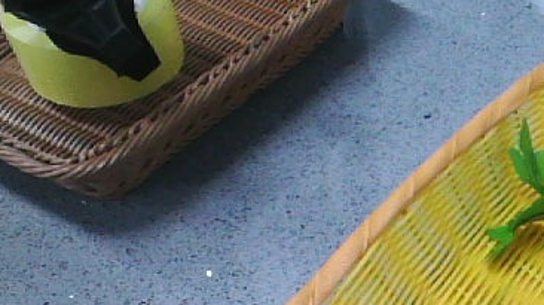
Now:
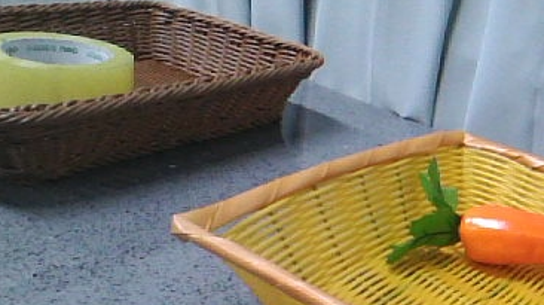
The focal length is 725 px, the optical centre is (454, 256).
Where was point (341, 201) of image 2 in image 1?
[432, 211]
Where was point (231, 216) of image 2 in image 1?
[329, 289]
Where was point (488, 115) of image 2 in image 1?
out of view
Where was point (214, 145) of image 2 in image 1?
[281, 85]
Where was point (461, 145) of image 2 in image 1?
out of view
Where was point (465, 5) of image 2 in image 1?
out of view
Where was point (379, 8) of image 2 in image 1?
out of view
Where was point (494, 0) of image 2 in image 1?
out of view
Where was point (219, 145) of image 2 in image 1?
[286, 84]
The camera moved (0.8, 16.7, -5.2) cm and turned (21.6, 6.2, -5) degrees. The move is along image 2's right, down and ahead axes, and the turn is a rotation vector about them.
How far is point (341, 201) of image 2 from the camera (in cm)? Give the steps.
Match in image 1: (432, 211)
Lens distortion: small
With the camera's turn undone = (432, 211) rotated by (-21.6, -6.2, 5) degrees = (341, 488)
Parallax in y = 488 - 201 = 287 px
Pixels from centre = 488 - 256 = 232 px
Depth = (focal length × move down - pixels from centre × move ahead) / parallax = (725 × 16.7 - 232 × (-5.2)) / 287 = (12107.5 - (-1206.4)) / 287 = 13313.9 / 287 = 46.4 cm
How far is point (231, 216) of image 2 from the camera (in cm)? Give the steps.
Match in image 1: (329, 289)
Lens distortion: small
With the camera's turn undone = (329, 289) rotated by (-21.6, -6.2, 5) degrees = (214, 570)
Parallax in y = 570 - 216 = 354 px
Pixels from centre = 570 - 256 = 314 px
Depth = (focal length × move down - pixels from centre × move ahead) / parallax = (725 × 16.7 - 314 × (-5.2)) / 354 = (12107.5 - (-1632.8)) / 354 = 13740.3 / 354 = 38.8 cm
